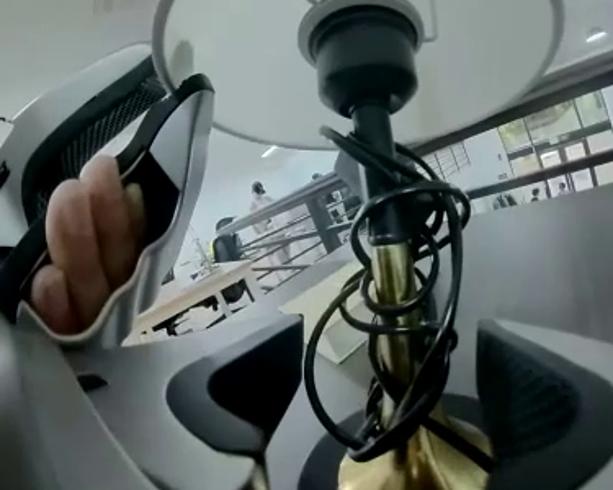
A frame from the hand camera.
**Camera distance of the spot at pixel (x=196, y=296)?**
130.0 centimeters

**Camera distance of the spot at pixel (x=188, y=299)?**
127.4 centimeters

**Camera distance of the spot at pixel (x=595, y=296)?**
13.7 centimeters

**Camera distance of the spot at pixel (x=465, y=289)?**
29.1 centimeters

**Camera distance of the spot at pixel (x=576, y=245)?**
20.7 centimeters

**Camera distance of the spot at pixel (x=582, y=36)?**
138.5 centimeters

